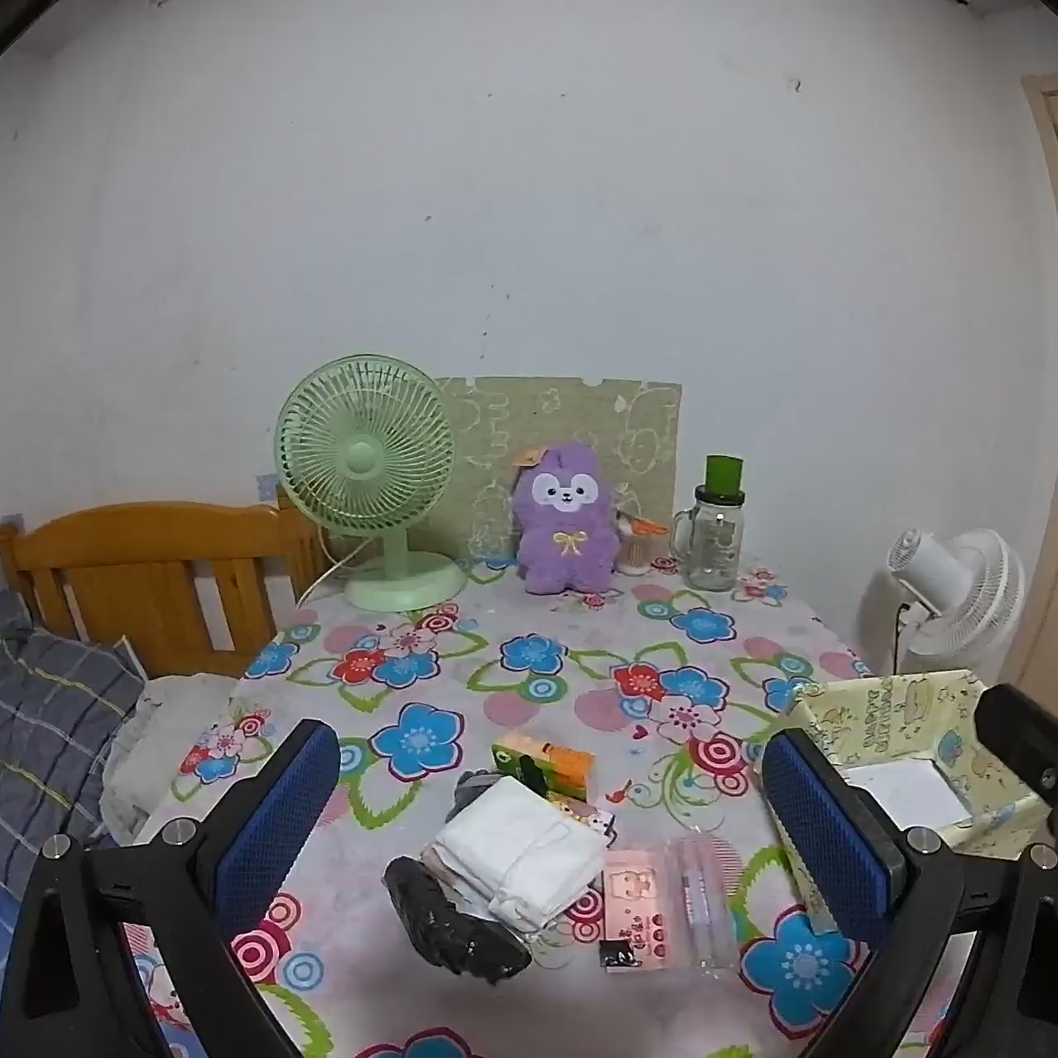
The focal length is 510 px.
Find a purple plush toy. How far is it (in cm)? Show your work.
Position in the image: (566, 518)
Edges: (517, 524), (615, 515)
Size in the image = √((615 − 517)² + (524 − 515)²) = 98 px
Real size ≈ 14.0 cm
Depth = focal length × real size ÷ size in the image = 510 × 14.0 ÷ 98 = 72.9 cm
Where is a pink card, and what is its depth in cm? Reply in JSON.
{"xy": [632, 907], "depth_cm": 26.4}
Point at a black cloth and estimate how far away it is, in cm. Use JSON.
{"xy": [453, 920], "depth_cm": 22.3}
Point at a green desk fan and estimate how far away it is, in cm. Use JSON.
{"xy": [370, 473], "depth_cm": 53.2}
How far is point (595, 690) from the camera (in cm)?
49.7
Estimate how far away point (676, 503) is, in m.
0.813
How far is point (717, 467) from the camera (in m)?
0.660
